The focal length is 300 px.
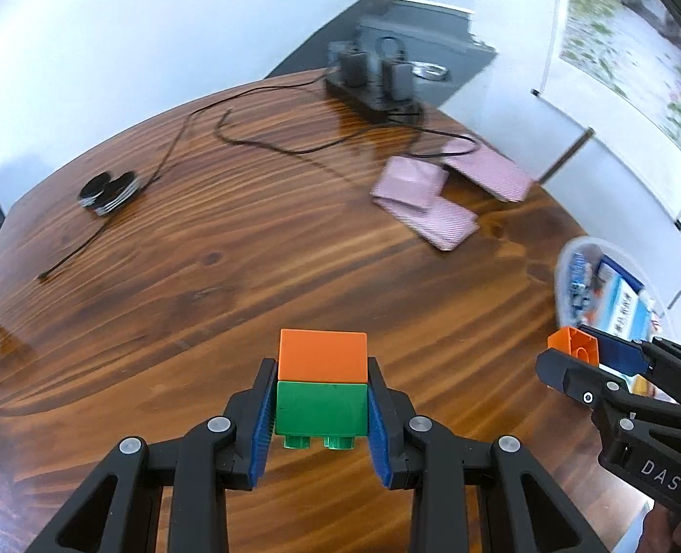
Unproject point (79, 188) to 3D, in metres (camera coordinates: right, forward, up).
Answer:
(-0.463, 0.372, 0.168)

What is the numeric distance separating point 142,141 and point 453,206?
1.786ft

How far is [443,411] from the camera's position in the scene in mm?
189

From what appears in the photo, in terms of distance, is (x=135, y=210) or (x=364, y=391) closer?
(x=364, y=391)

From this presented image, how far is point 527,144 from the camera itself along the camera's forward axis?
3.501 ft

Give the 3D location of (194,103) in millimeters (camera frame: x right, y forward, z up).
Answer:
(-314, 530, 392)

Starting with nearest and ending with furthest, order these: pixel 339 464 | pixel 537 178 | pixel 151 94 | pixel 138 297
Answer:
1. pixel 339 464
2. pixel 138 297
3. pixel 537 178
4. pixel 151 94

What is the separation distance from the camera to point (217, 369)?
0.207 metres

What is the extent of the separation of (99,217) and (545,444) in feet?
1.857

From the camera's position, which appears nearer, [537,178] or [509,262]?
[509,262]

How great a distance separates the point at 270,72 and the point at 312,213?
68.53 inches

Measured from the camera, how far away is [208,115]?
47.5 cm

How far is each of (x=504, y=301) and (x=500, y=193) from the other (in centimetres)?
11.9

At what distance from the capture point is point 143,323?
0.744ft

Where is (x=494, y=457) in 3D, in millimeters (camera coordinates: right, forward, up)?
(42, 62, -47)

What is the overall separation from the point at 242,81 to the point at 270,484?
1943 millimetres

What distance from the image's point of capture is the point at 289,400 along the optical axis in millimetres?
92

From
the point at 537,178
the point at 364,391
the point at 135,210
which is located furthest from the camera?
the point at 537,178

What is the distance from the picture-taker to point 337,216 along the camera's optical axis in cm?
29.9

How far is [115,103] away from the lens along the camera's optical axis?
1.150 meters

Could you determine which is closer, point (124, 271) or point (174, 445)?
point (174, 445)

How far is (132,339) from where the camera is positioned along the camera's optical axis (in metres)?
0.217

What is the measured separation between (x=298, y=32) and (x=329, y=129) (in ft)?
5.204
